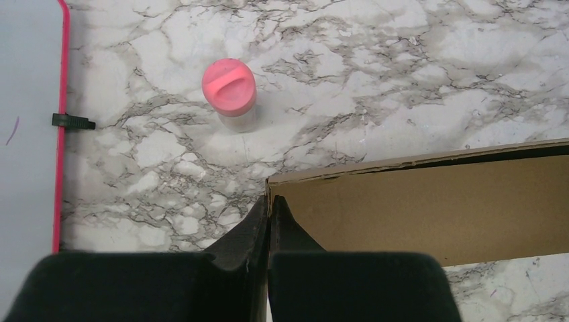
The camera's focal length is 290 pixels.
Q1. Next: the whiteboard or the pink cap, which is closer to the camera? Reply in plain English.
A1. Between the whiteboard and the pink cap, the lens is nearest to the pink cap.

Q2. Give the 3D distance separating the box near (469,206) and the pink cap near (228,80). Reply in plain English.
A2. The straight-line distance between the box near (469,206) and the pink cap near (228,80) is 19.1 centimeters.

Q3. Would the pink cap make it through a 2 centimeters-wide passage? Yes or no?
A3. no

